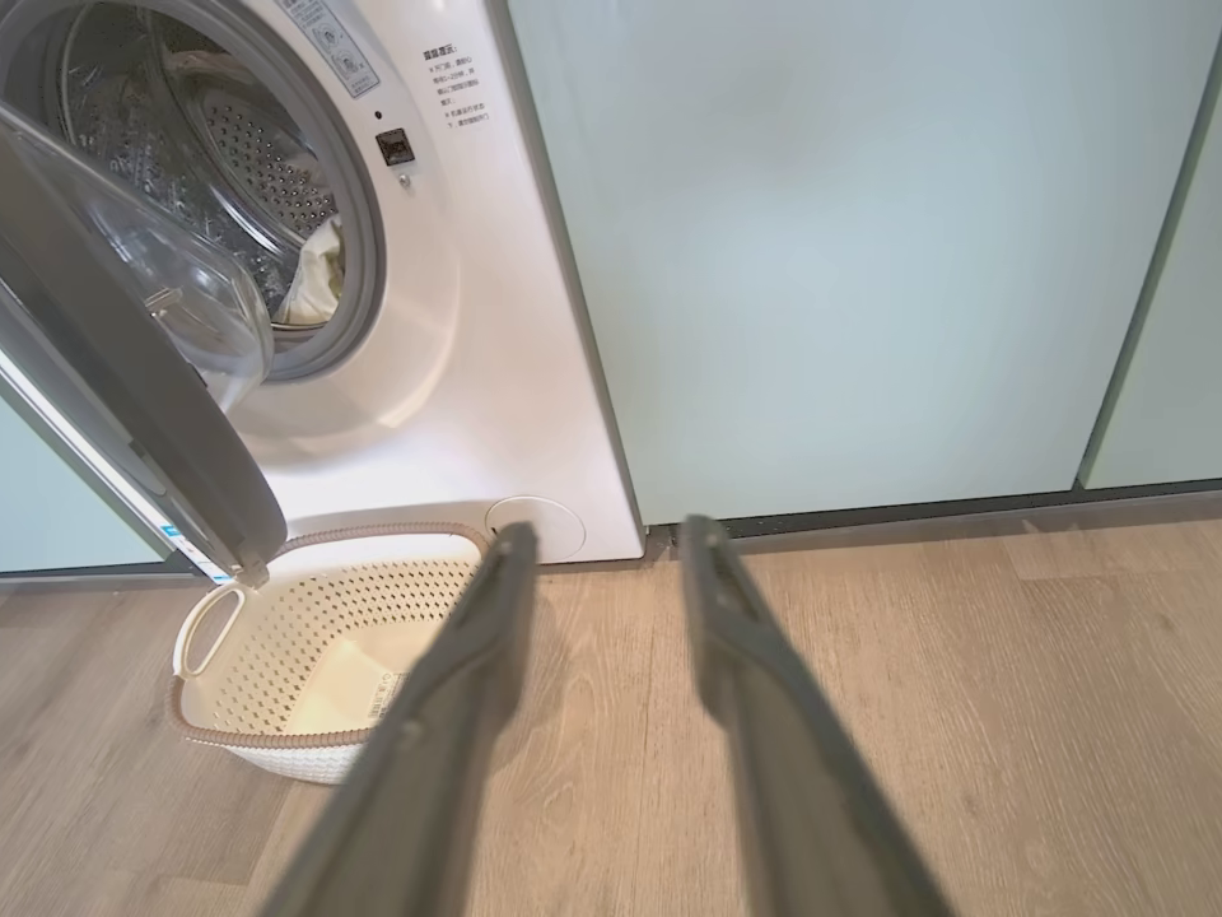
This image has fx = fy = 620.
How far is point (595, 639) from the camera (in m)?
0.659
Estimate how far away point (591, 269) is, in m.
0.467
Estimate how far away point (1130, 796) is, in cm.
44.4
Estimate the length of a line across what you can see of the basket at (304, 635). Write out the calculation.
Actual span ≈ 23.9 cm
Edge pixels: (229, 750), (375, 528)
Apparent span = √((375 − 229)² + (750 − 528)²) = 266 px
